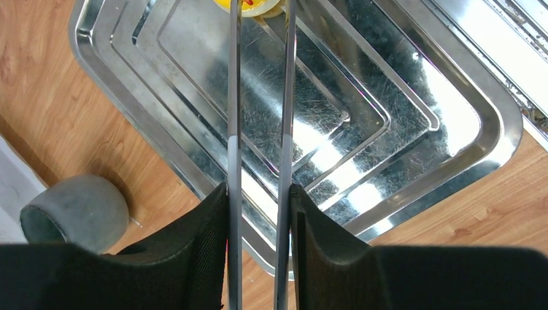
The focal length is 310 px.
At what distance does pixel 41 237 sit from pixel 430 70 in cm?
43.2

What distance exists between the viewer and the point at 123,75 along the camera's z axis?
0.323 m

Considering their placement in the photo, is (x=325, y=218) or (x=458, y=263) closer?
(x=458, y=263)

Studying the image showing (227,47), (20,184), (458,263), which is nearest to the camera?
(458,263)

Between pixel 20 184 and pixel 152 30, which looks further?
pixel 20 184

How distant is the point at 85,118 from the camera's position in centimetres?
37.2

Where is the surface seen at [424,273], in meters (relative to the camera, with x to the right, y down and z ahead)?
(0.016, 0.013, 0.033)

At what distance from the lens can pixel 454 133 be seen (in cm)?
21.9

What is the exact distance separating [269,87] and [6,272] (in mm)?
242

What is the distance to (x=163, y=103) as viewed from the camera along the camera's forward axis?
12.46 inches

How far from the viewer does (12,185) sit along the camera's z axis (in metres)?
0.490

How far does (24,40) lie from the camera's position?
14.42 inches

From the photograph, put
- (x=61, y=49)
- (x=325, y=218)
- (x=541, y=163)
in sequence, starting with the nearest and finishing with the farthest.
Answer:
(x=325, y=218) → (x=541, y=163) → (x=61, y=49)

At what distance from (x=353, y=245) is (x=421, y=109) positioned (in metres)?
0.177

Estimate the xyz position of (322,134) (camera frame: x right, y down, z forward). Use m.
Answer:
(0.040, -0.017, 0.259)

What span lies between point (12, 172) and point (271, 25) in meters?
0.480

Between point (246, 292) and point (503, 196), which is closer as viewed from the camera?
point (503, 196)

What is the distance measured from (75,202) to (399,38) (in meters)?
0.344

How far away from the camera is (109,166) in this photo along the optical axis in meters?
0.386

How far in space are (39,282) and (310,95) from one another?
234 millimetres

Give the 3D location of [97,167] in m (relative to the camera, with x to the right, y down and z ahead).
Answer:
(-0.223, 0.016, 0.395)

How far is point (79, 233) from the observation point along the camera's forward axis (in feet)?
1.058

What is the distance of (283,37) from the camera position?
0.243 meters
